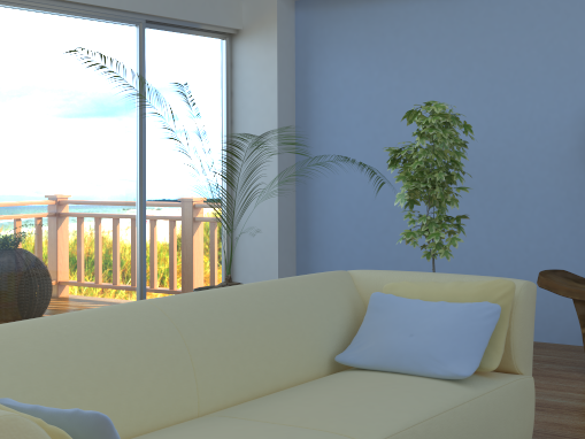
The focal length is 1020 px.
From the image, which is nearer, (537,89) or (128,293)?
(537,89)

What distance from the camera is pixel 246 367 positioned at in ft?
11.0

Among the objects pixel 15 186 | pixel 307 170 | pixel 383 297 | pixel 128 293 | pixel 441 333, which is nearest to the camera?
pixel 441 333

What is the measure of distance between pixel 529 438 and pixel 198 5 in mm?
4029

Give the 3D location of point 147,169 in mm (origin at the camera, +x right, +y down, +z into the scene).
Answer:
(-907, -319, 6547)

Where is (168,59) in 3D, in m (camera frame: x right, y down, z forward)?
(-0.80, -1.04, 6.65)

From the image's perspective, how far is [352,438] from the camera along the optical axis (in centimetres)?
283

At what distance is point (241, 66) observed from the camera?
278 inches

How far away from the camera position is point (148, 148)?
6.55 m

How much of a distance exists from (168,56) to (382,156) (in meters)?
1.53

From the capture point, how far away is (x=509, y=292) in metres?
3.57

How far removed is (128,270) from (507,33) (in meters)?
2.73

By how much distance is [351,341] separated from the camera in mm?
3830

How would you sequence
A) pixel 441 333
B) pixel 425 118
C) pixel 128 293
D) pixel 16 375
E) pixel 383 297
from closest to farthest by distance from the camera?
pixel 16 375 < pixel 441 333 < pixel 383 297 < pixel 425 118 < pixel 128 293

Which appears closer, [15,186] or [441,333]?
[441,333]

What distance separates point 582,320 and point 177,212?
9.28ft

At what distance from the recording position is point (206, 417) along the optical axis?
3.10 metres

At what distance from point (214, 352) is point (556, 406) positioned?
1.91m

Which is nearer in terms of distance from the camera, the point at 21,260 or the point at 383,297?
the point at 383,297

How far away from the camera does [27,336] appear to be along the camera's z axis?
283 cm

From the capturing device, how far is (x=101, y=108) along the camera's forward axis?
616 centimetres

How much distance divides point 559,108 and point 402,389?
10.2 feet

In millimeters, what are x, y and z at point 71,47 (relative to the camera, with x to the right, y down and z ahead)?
(-1261, -990, 5960)
